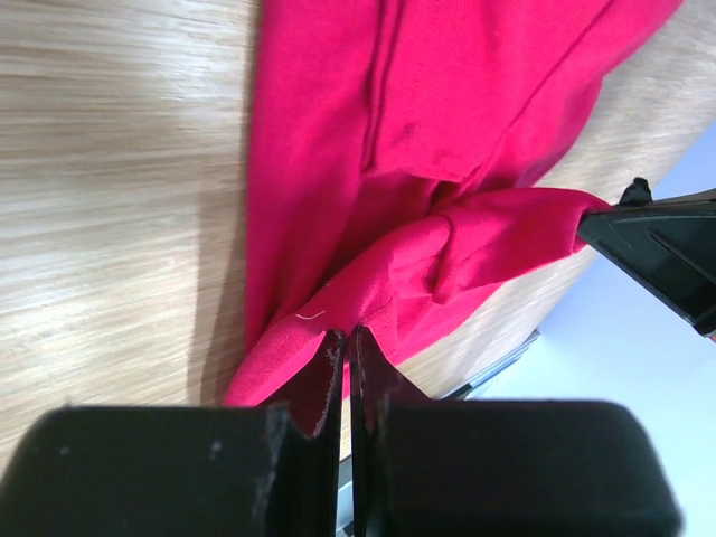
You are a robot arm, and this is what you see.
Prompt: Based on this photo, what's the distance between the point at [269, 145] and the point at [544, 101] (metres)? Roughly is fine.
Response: I'd say 0.15m.

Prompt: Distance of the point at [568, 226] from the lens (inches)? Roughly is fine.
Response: Estimated at 9in.

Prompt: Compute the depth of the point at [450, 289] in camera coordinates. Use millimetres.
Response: It's 226mm away.

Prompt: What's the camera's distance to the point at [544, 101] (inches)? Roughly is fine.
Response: Roughly 8in from the viewpoint.

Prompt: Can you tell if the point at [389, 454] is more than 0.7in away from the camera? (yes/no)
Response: Yes

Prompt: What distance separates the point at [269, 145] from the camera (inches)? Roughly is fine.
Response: 6in from the camera.

